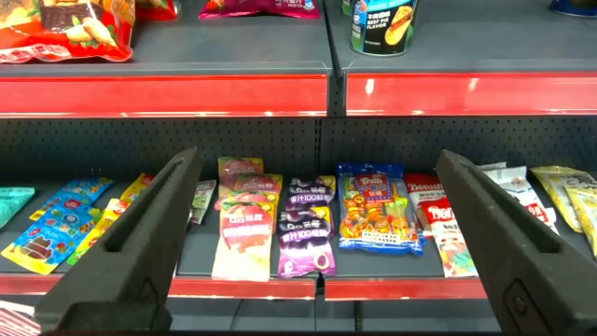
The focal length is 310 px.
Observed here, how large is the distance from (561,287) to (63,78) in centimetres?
39.2

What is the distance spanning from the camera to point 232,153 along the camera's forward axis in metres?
0.743

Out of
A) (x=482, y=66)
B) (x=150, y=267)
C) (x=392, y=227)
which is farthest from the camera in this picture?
(x=392, y=227)

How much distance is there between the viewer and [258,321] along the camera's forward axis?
35.68 inches

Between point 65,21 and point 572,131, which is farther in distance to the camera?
point 572,131

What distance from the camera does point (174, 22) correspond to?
42.6 cm

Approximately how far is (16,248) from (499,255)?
87.2 centimetres

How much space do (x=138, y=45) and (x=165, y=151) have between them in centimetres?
42.0

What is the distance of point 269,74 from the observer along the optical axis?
0.287 m

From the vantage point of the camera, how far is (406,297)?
23.52 inches

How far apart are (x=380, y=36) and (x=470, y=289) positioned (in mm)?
524

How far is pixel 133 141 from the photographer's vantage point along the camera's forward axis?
71.7 centimetres

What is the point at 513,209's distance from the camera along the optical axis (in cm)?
8.9

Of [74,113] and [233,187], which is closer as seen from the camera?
[74,113]

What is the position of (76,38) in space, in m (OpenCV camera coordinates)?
(-0.226, -0.138, 0.308)

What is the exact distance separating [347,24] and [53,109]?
34.9cm

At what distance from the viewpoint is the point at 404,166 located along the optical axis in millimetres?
759

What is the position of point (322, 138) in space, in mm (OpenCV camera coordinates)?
(57, -82, 711)

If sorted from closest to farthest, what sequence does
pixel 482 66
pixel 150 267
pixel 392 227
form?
1. pixel 150 267
2. pixel 482 66
3. pixel 392 227

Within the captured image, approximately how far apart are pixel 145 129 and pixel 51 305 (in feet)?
2.322

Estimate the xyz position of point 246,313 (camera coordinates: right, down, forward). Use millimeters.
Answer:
(-155, 422, 921)

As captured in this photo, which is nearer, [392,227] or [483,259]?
[483,259]

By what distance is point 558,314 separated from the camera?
0.218ft
